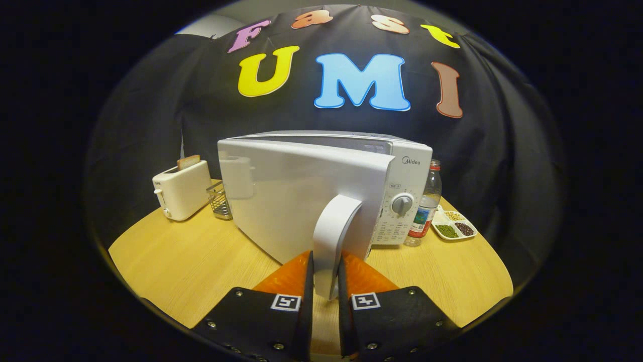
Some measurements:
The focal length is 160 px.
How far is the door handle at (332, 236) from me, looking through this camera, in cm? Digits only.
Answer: 10.2
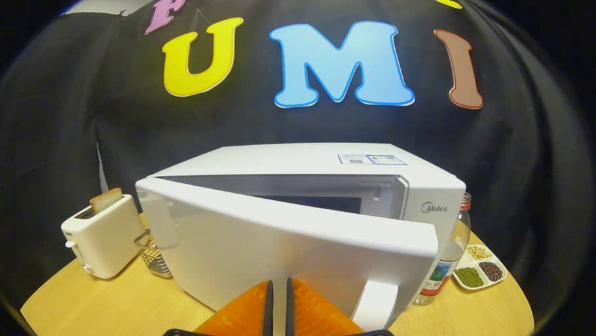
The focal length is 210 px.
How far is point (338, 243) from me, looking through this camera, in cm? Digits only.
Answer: 10.6
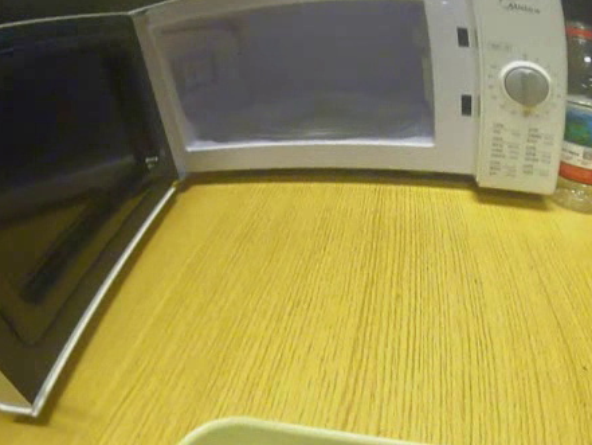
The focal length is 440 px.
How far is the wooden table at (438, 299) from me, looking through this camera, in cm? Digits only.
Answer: 27.2
